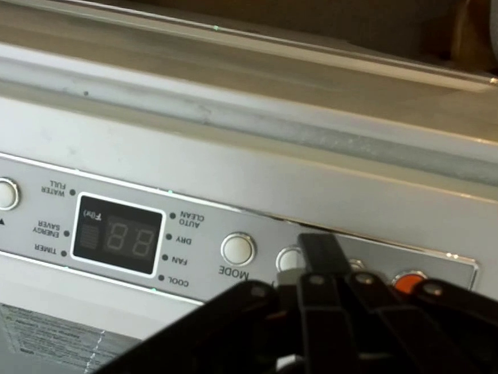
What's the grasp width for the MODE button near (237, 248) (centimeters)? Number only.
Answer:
1.5
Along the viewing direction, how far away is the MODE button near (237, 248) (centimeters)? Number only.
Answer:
18.9
